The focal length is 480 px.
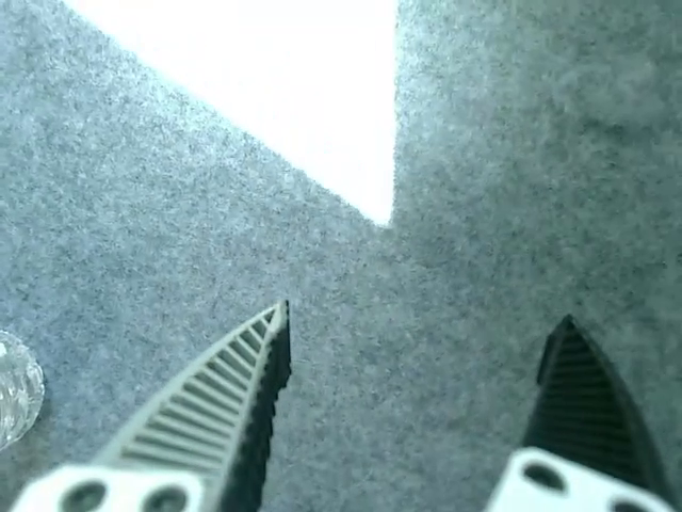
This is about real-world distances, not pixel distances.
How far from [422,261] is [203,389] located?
15.6 cm

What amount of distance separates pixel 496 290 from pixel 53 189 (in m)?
0.23

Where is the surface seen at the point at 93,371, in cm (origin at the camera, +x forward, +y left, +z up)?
(25.1, 12.9, -5.8)

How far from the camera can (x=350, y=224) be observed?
23.7cm

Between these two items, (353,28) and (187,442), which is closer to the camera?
(187,442)

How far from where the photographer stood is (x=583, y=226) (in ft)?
0.73

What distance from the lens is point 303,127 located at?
0.23m

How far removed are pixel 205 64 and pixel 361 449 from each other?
0.684 feet

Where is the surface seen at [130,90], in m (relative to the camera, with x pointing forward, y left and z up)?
(0.238, 0.104, 0.084)

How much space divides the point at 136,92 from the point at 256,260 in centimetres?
10.1

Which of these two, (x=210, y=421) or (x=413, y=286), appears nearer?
(x=210, y=421)

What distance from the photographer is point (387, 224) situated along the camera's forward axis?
235 millimetres

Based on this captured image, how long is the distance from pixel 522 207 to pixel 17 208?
0.25 meters

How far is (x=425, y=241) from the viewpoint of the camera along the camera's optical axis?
0.23 meters

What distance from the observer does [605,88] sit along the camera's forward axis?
0.21 m

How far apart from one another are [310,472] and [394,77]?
20.3 cm

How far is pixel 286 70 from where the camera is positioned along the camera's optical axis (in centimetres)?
23.2

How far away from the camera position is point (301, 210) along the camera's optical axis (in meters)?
0.24

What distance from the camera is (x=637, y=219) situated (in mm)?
220

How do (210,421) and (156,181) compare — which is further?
(156,181)

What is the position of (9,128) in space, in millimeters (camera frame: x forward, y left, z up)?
(241, 166, 66)
